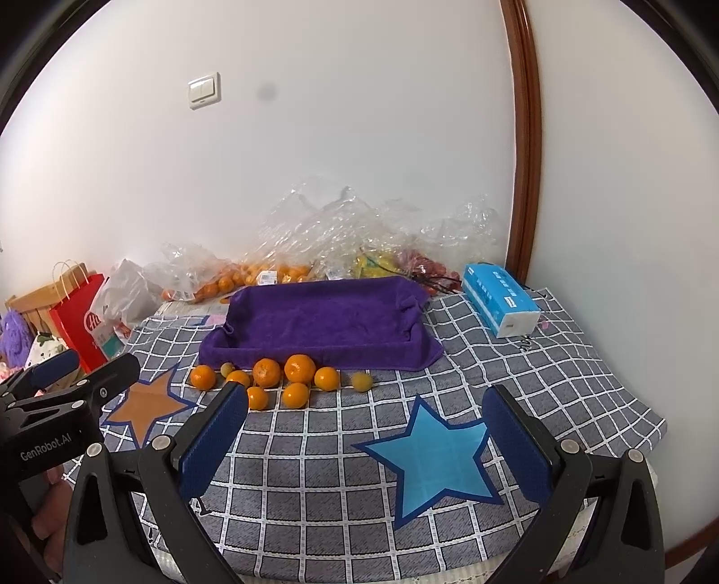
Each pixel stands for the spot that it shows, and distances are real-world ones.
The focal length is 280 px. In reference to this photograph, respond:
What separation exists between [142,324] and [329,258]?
469 millimetres

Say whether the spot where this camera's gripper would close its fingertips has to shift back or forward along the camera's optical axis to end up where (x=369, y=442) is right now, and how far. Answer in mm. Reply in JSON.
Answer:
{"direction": "forward", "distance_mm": 160}

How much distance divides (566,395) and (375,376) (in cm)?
28.2

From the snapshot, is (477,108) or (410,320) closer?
(410,320)

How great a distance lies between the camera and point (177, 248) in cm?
47.7

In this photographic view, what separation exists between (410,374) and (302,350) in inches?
6.20

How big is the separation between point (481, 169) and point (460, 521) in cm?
70.9

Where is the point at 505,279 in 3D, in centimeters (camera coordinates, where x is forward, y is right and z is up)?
(47.1, 26.3, 5.0)

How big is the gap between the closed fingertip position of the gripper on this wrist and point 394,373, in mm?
267

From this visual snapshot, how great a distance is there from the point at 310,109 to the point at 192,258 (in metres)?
0.417

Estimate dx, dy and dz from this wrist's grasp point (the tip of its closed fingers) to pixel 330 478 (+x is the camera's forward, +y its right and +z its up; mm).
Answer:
(121, -38, -145)

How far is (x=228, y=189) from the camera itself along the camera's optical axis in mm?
578

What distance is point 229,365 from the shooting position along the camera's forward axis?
0.381 meters

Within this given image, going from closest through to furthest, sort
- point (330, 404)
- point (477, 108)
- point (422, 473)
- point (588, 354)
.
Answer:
point (422, 473), point (330, 404), point (588, 354), point (477, 108)

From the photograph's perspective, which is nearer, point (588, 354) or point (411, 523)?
point (411, 523)

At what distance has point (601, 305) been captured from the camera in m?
0.406

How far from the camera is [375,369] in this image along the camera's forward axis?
1.287ft

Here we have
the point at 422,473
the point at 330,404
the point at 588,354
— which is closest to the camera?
the point at 422,473

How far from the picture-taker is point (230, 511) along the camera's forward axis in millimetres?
208

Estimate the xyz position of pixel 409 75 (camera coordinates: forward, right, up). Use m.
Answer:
(0.465, 0.102, 0.529)

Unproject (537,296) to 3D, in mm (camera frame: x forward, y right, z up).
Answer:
(542, 392, 21)

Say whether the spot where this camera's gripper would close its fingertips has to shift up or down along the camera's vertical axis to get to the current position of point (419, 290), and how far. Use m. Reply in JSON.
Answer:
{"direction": "up", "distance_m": 0.065}

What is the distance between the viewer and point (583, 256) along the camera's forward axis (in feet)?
1.466

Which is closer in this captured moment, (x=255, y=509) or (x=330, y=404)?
(x=255, y=509)

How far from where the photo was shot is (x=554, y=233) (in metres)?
0.540

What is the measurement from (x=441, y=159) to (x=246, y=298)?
545mm

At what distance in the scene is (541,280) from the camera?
0.618 metres
